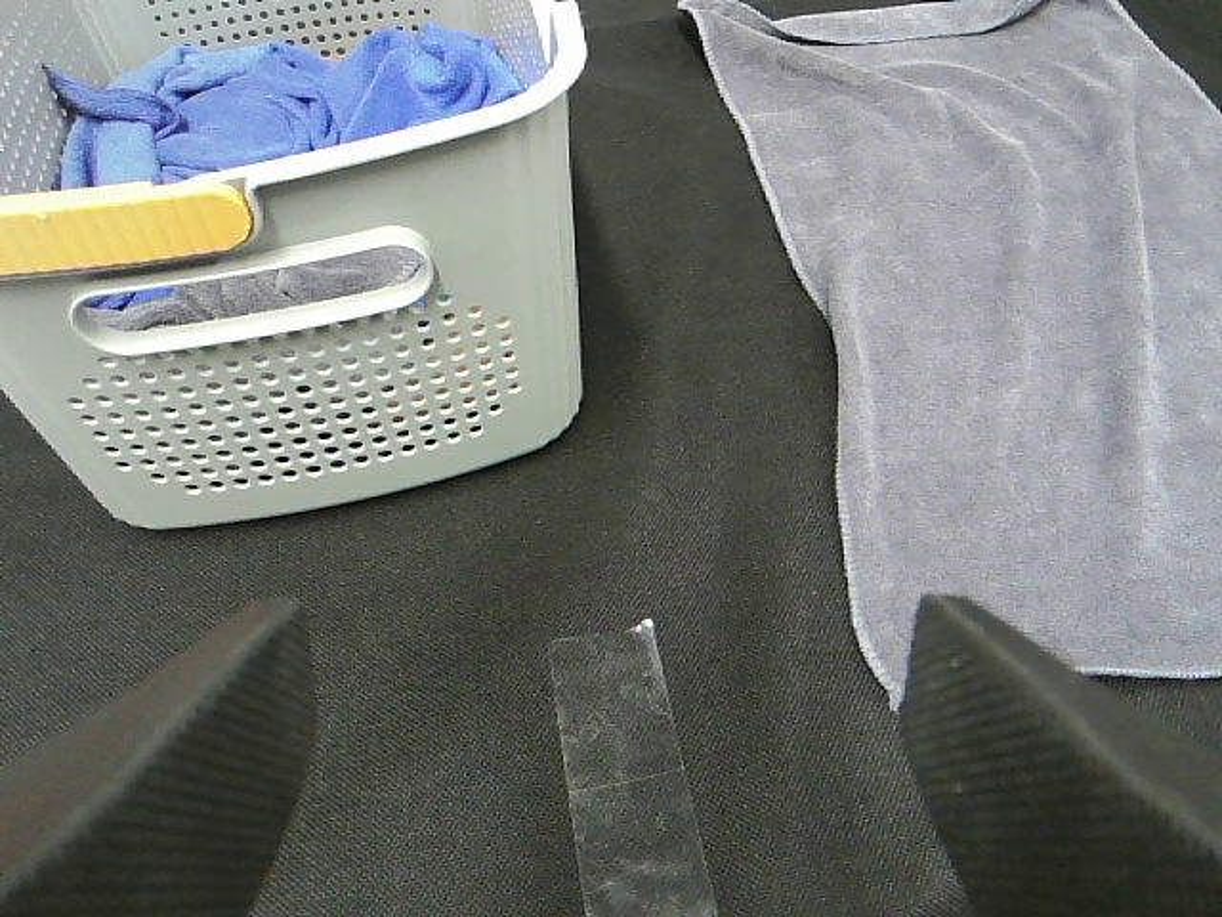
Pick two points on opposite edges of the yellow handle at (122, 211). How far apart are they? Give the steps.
Real span ≈ 2.4 cm
Edges: (120, 184), (128, 262)
Span in the image = √((128 - 120)² + (262 - 184)²) = 78 px
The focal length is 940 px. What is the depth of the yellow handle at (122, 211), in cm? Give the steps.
Distance = focal length · real span / span in the image = 940 · 2.4 / 78 = 28.9 cm
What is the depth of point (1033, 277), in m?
0.503
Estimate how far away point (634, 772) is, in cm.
35.1
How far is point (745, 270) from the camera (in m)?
0.526
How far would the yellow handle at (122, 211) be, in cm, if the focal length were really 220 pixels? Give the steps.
Distance = focal length · real span / span in the image = 220 · 2.4 / 78 = 6.8 cm
